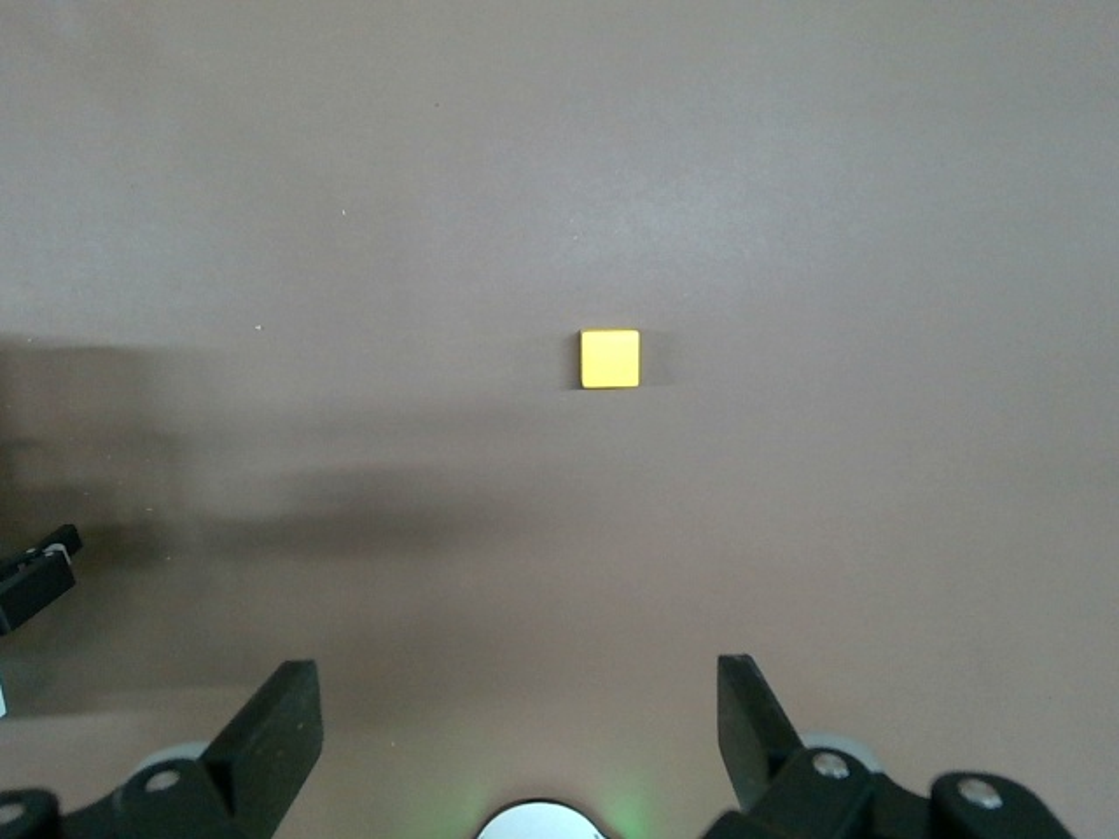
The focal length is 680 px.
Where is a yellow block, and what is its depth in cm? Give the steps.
Location: (612, 350)
Opposite edges: (581, 358), (639, 358)
Span in the image = 639 - 581 = 58 px
True span: about 5.4 cm
Depth = focal length * true span / span in the image = 680 * 5.4 / 58 = 63.3 cm
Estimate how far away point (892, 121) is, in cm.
61.5
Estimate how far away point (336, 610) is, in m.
0.701
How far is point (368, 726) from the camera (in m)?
0.725
